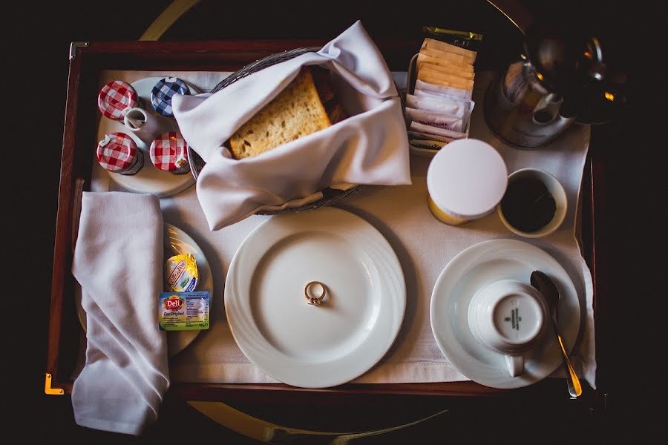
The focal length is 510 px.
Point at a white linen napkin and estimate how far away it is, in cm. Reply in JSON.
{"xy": [121, 312], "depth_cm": 55.8}
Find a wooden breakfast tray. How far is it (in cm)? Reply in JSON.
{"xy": [232, 62], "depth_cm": 61.3}
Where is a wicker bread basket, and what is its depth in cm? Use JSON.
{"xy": [250, 70], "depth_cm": 55.2}
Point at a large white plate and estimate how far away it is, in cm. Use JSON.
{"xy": [326, 324], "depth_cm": 57.7}
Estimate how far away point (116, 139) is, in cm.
59.1
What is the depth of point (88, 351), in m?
0.565
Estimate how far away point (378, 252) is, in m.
0.565
